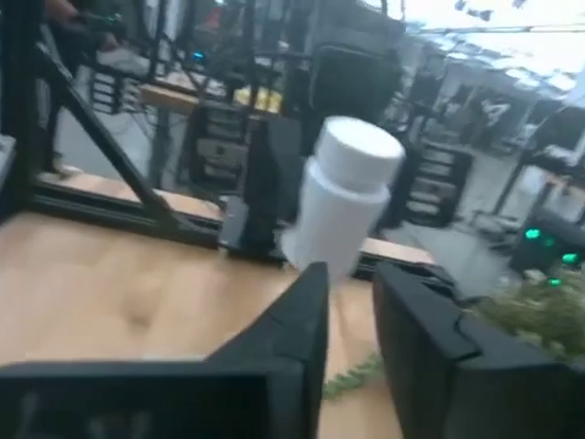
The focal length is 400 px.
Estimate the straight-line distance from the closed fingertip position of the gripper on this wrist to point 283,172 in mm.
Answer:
131

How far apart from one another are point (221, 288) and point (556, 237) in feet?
11.649

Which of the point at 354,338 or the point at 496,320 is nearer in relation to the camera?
the point at 496,320

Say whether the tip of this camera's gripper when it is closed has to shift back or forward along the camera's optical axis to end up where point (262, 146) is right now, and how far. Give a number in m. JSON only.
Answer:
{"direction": "forward", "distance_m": 0.140}

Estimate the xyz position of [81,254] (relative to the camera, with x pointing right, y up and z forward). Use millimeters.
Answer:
(-280, -46, 543)

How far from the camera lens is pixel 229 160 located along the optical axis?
259 mm

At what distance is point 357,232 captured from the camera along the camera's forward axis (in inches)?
6.73

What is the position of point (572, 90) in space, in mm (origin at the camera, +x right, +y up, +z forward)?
(2879, 1324, 3845)

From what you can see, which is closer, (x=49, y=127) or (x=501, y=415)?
(x=501, y=415)

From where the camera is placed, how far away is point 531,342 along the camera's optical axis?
0.999ft

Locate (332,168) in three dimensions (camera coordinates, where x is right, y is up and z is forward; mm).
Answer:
(17, 21, 162)

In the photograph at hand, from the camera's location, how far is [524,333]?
1.024 feet

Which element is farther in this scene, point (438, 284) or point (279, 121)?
point (438, 284)

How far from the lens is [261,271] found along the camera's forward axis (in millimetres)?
628

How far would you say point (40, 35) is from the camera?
0.514 m

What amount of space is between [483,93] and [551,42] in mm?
787

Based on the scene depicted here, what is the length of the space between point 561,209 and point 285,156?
4.398 m

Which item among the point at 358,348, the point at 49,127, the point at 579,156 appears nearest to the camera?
the point at 358,348

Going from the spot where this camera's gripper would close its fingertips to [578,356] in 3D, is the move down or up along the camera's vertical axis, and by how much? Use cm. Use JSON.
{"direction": "down", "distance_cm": 9.0}

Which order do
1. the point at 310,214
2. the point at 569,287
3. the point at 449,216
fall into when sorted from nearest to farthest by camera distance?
1. the point at 310,214
2. the point at 449,216
3. the point at 569,287

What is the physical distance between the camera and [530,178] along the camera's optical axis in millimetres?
4058

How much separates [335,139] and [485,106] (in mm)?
4855

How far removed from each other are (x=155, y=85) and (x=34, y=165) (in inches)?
54.09

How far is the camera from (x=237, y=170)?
0.859 ft

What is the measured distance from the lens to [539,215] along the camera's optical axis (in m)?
3.471

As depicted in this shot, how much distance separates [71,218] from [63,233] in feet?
0.141

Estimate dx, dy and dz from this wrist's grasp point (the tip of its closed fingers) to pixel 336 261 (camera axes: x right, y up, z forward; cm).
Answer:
(0.3, -0.1, 7.1)
